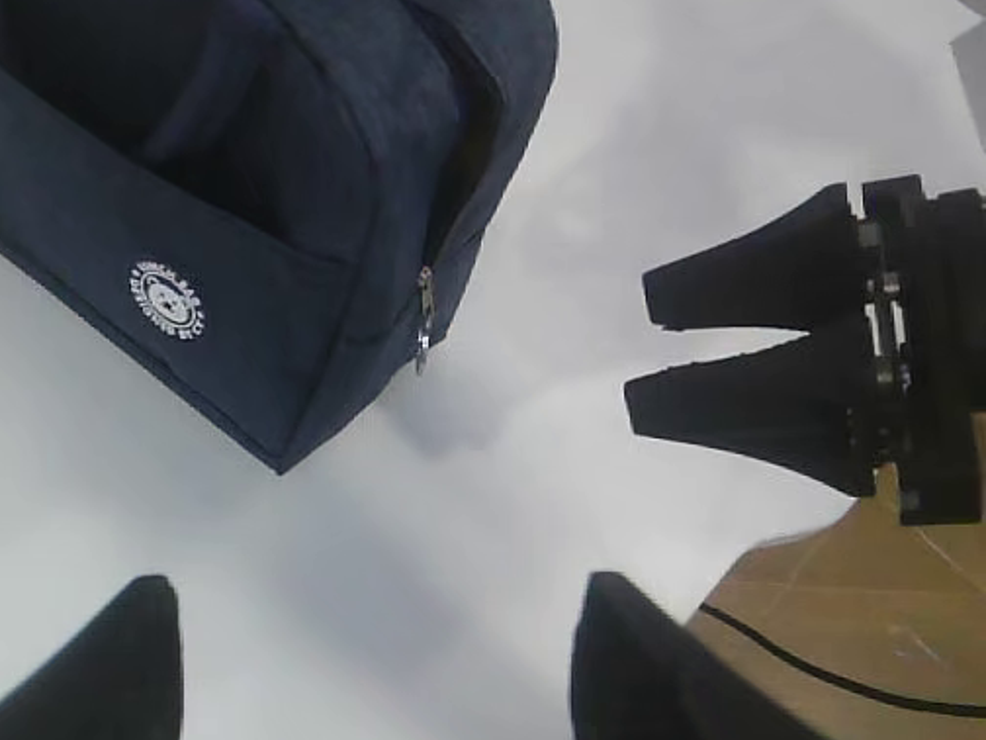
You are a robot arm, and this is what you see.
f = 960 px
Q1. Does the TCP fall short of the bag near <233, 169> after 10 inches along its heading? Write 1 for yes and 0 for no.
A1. 0

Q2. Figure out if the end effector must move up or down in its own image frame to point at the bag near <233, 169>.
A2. Up

